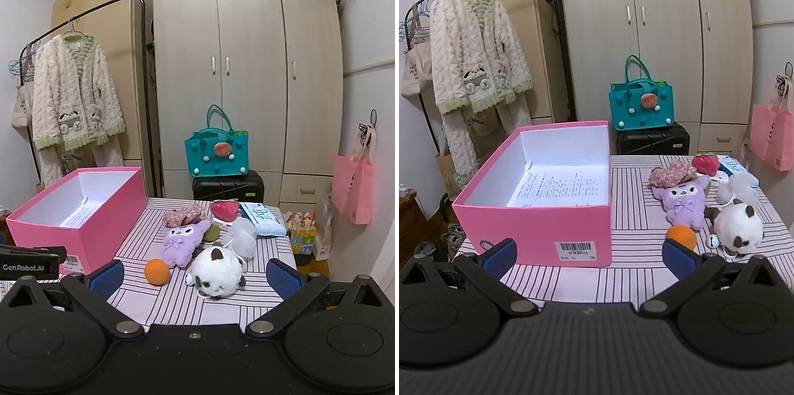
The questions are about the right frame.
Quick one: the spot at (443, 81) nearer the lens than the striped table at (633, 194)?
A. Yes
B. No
B.
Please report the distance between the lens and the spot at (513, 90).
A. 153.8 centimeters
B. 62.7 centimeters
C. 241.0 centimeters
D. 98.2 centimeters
D.
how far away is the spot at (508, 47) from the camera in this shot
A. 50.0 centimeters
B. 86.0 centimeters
B.
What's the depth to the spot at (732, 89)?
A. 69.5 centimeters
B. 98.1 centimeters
B.
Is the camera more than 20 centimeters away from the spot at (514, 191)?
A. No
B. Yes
B.
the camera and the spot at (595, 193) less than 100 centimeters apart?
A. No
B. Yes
B.
